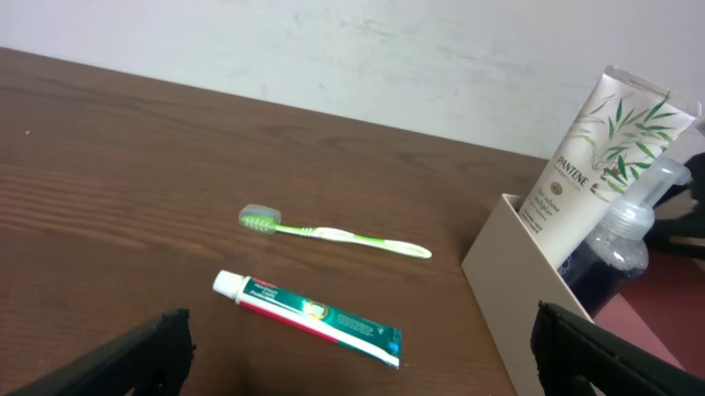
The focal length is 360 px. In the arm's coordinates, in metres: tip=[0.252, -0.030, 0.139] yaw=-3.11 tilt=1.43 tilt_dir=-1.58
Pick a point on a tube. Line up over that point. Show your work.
Tube: at (354, 331)
Where the gripper would land: below the image
Gap right in the image ≈ 0.037 m
Gap up in the image ≈ 0.099 m
Image right, in the arm's axes = (cos(yaw), sin(yaw)) = (cos(-3.11), sin(-3.11)) = (-1.000, -0.032)
Image up, in the arm's axes = (-sin(yaw), cos(yaw)) = (0.032, -1.000)
Move = gap right * image right + gap up * image up = 0.037 * (-1.000, -0.032) + 0.099 * (0.032, -1.000) = (-0.034, -0.100) m
Goal = tip + move = (0.252, -0.030) + (-0.034, -0.100) = (0.218, -0.130) m
Length of the move = sqrt((-0.034)^2 + (-0.100)^2) = 0.106 m
Lined up to begin with (within 0.02 m)? 0.106 >= 0.02, so no
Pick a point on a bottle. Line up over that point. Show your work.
Bottle: at (608, 262)
Where the gripper would land: below the image
Gap right in the image ≈ 0.203 m
Gap up in the image ≈ 0.126 m
Image right, in the arm's axes = (cos(yaw), sin(yaw)) = (cos(-3.11), sin(-3.11)) = (-1.000, -0.032)
Image up, in the arm's axes = (-sin(yaw), cos(yaw)) = (0.032, -1.000)
Move = gap right * image right + gap up * image up = 0.203 * (-1.000, -0.032) + 0.126 * (0.032, -1.000) = (-0.199, -0.132) m
Goal = tip + move = (0.252, -0.030) + (-0.199, -0.132) = (0.053, -0.162) m
Length of the move = sqrt((-0.199)^2 + (-0.132)^2) = 0.239 m
Lined up to begin with (within 0.02 m)? 0.239 >= 0.02, so no
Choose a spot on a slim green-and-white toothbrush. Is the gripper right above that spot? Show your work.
Slim green-and-white toothbrush: at (260, 218)
Where the gripper would land: below the image
Gap right in the image ≈ -0.054 m
Gap up in the image ≈ 0.204 m
Image right, in the arm's axes = (cos(yaw), sin(yaw)) = (cos(-3.11), sin(-3.11)) = (-1.000, -0.032)
Image up, in the arm's axes = (-sin(yaw), cos(yaw)) = (0.032, -1.000)
Move = gap right * image right + gap up * image up = -0.054 * (-1.000, -0.032) + 0.204 * (0.032, -1.000) = (0.061, -0.202) m
Goal = tip + move = (0.252, -0.030) + (0.061, -0.202) = (0.313, -0.232) m
Length of the move = sqrt(0.061^2 + (-0.202)^2) = 0.211 m
Lined up (within 0.02 m)? 0.211 >= 0.02, so no
